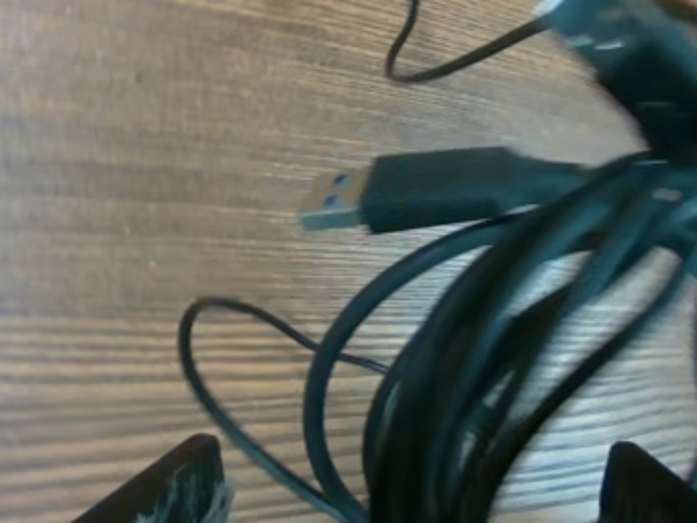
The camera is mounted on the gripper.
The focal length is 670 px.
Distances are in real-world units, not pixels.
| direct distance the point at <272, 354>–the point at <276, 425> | 1.2 inches |
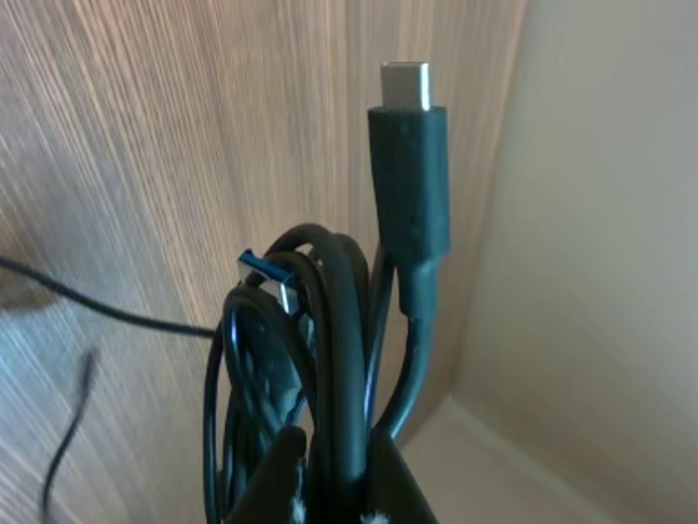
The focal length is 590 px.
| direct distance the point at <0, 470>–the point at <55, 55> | 8.8 inches |
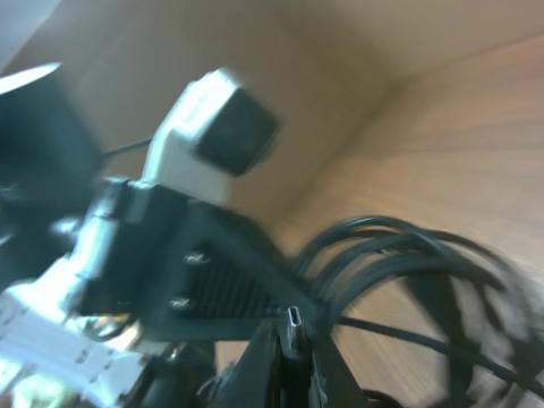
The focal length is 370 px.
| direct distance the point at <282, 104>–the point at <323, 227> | 15.5 inches |
